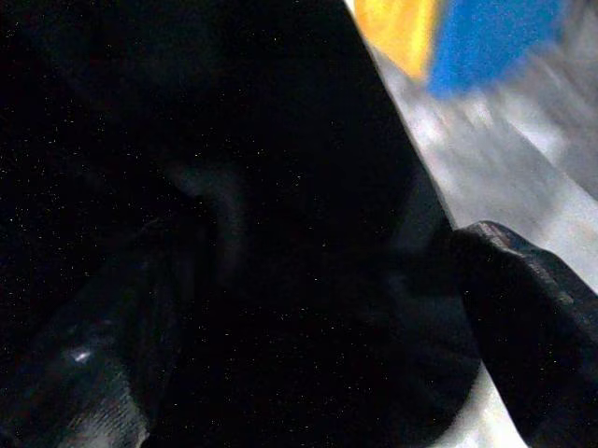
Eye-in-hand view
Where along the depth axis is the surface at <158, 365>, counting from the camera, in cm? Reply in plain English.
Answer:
I'd estimate 6.7 cm.
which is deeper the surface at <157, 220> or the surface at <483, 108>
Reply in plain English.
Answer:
The surface at <483, 108>.
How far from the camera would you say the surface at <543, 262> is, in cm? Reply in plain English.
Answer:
About 6.9 cm.
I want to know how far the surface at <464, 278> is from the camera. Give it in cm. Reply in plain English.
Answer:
The camera is 9.2 cm from the surface at <464, 278>.
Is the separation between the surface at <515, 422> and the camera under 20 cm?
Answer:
Yes
